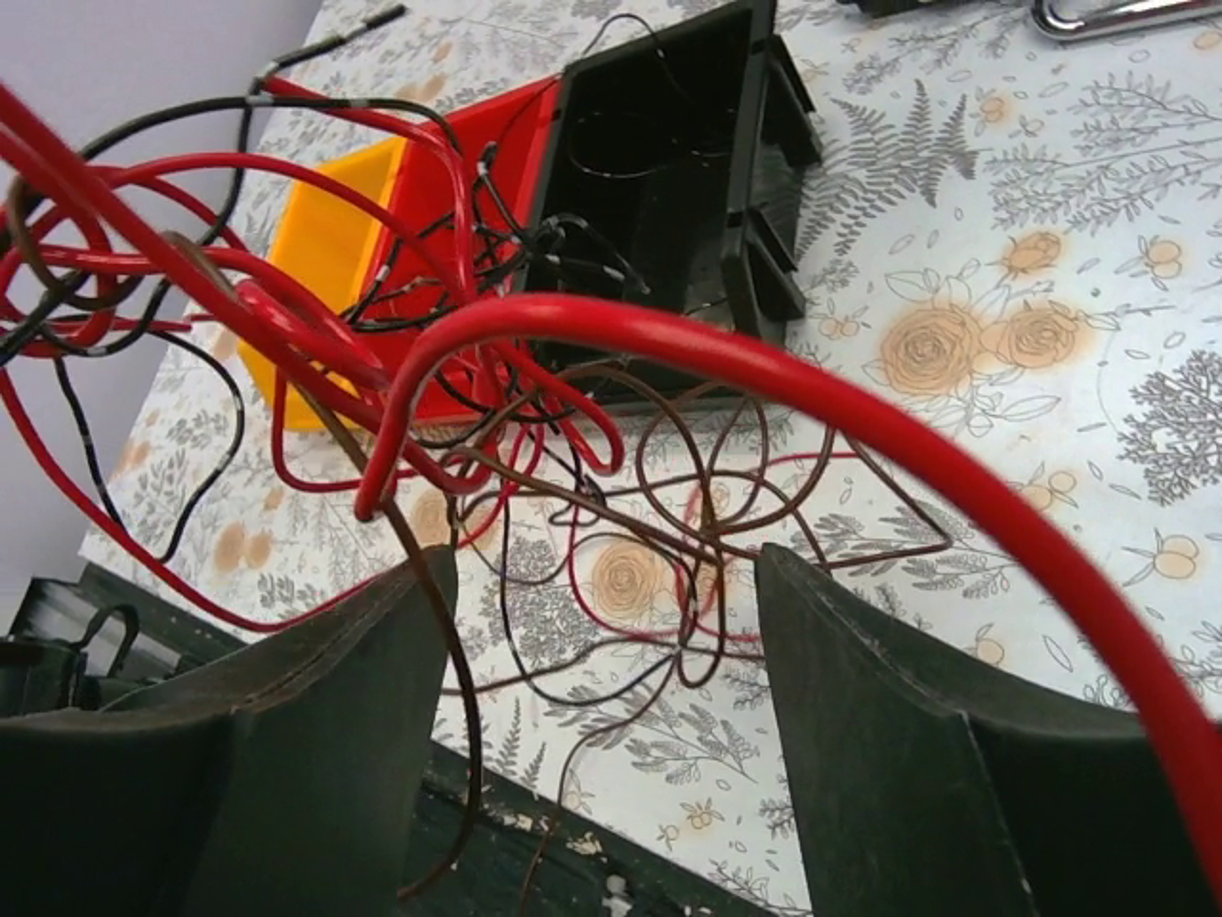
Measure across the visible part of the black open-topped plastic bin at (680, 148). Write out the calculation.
True span ~ 12.8 cm
Edges: (549, 142), (803, 175)
Span in the image = sqrt((803 - 549)**2 + (175 - 142)**2) = 256 px
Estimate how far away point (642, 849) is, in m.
0.319
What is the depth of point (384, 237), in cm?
43.7
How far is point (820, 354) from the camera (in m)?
0.348
